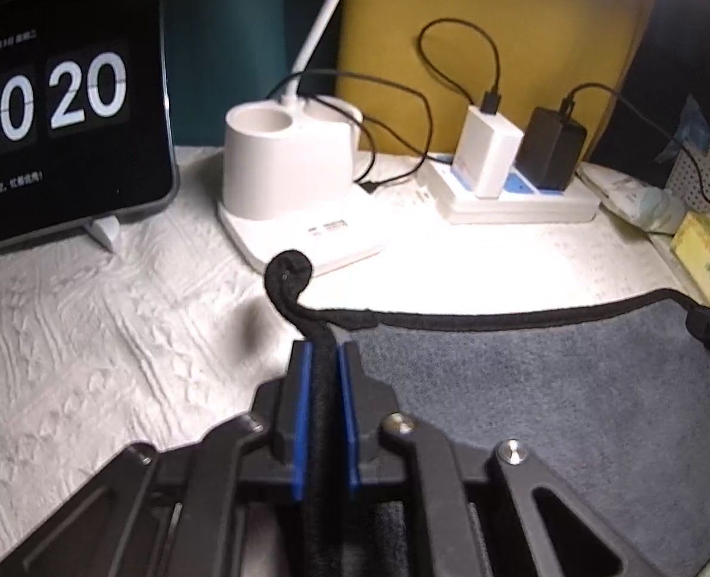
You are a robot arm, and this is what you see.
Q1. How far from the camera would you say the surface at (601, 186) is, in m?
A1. Around 0.322 m.

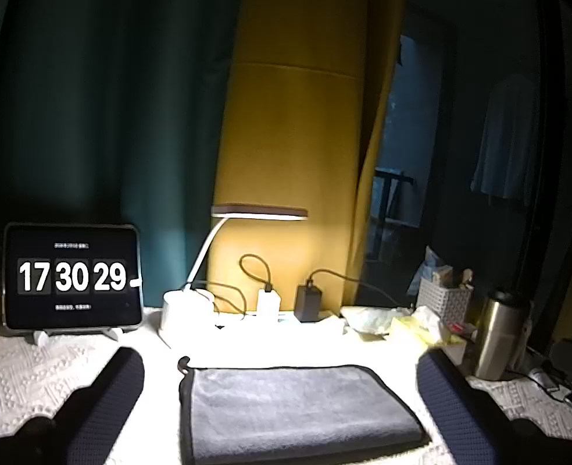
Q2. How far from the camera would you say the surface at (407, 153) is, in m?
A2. Around 2.098 m.

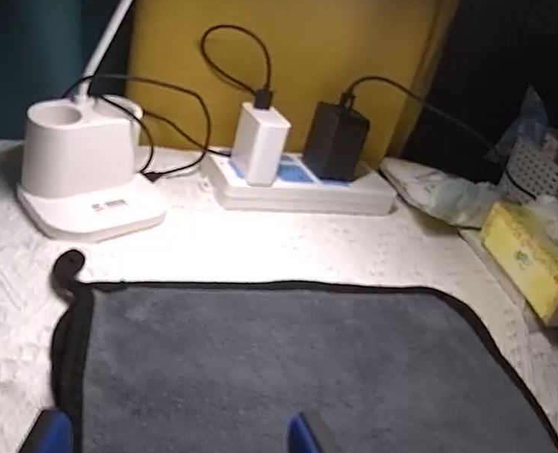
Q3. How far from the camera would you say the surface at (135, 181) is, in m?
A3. Around 0.369 m.

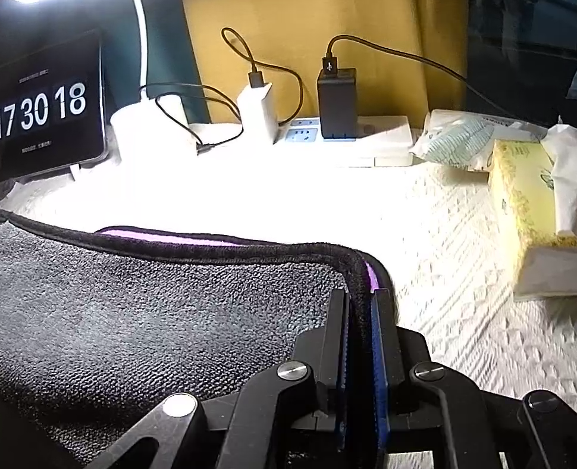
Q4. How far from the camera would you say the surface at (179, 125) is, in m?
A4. Around 0.409 m.

